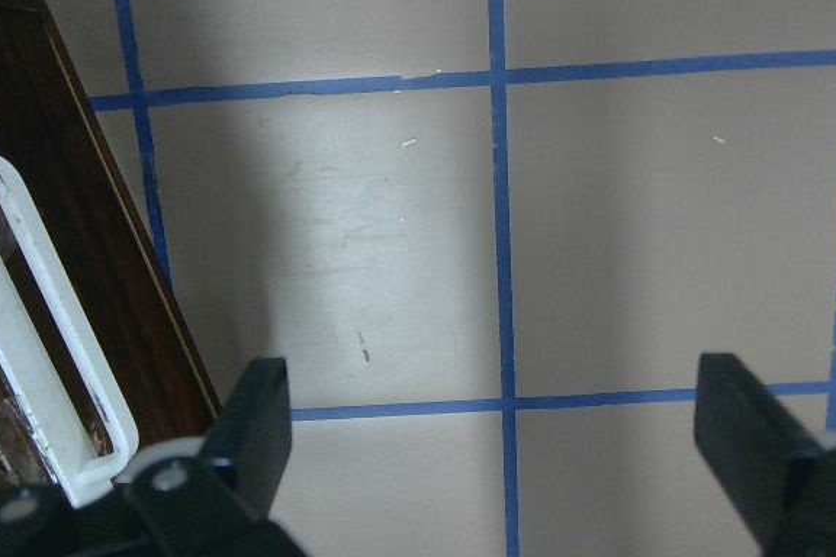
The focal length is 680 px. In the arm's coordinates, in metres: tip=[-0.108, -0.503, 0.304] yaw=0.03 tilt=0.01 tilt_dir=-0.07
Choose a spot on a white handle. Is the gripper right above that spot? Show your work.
White handle: at (84, 473)
Where the gripper would land: (464, 171)
Error right in the picture ≈ -0.186 m
Error up in the picture ≈ -0.117 m
Picture right, in the arm's axes = (cos(yaw), sin(yaw)) = (cos(0.03), sin(0.03)) = (1.000, 0.030)
Picture up, in the arm's axes = (-sin(yaw), cos(yaw)) = (-0.030, 1.000)
Move = error right × picture right + error up × picture up = -0.186 × (1.000, 0.030) + (-0.117) × (-0.030, 1.000) = (-0.182, -0.123) m
New position = tip + move = (-0.108, -0.503) + (-0.182, -0.123) = (-0.290, -0.626) m
Length of the move = √((-0.182)² + (-0.123)²) = 0.220 m
Lined up (within 0.02 m)? 0.220 ≥ 0.02, so no
